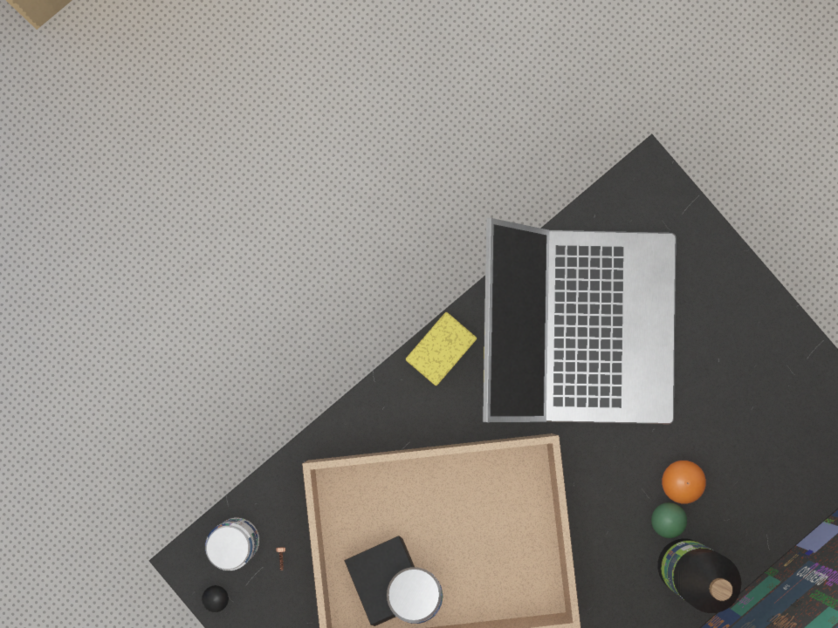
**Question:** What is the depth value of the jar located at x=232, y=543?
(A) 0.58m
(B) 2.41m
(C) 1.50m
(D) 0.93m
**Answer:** B

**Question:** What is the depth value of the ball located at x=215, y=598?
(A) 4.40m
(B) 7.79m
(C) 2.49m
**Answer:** C

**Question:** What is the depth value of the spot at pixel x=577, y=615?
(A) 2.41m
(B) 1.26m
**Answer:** A

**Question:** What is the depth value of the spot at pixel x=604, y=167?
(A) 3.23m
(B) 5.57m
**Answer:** A

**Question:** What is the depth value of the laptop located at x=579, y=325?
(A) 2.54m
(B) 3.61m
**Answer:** A

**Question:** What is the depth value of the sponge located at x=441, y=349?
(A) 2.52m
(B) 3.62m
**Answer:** A

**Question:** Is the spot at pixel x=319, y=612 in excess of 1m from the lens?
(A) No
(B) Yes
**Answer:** B

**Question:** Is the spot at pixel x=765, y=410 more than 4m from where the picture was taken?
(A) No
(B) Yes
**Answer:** A

